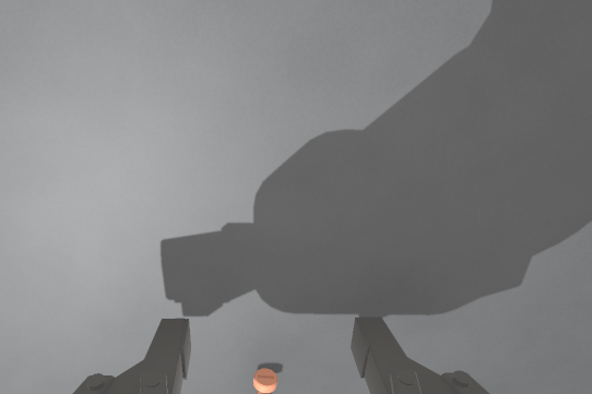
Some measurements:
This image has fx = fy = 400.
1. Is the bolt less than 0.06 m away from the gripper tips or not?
Yes.
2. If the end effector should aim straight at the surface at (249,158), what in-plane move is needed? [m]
left 0.008, up 0.059
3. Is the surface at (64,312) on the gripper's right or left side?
left
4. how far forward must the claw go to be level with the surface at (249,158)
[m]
0.010
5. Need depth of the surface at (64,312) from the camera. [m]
0.148
